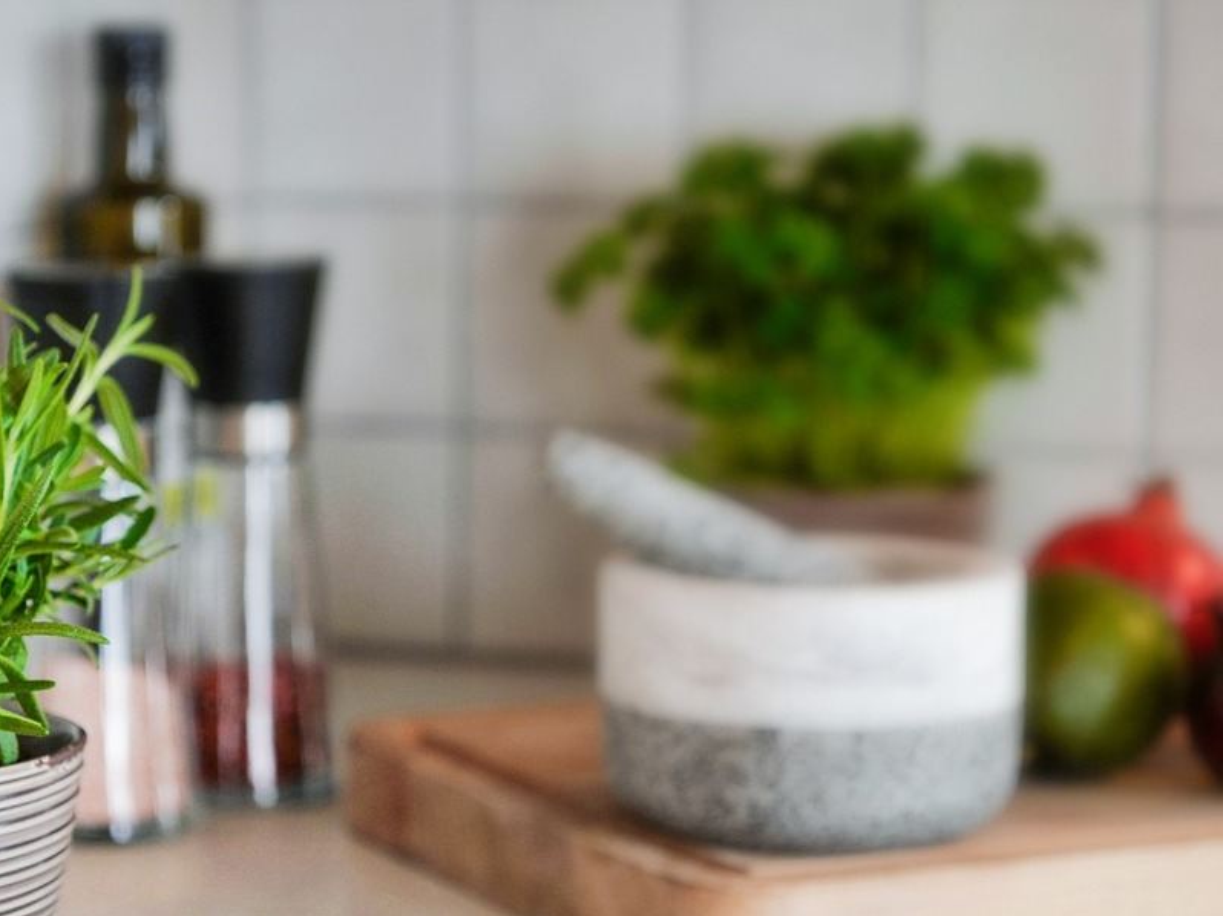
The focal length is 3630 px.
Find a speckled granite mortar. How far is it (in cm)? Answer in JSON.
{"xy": [816, 699], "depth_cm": 113.4}
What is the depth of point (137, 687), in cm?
128.2
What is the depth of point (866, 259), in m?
1.474
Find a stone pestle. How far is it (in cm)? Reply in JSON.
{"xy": [687, 518], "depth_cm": 117.6}
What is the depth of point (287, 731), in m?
1.350
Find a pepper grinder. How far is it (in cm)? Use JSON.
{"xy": [126, 608], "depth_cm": 128.3}
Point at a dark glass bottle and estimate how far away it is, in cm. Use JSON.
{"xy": [132, 163], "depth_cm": 142.4}
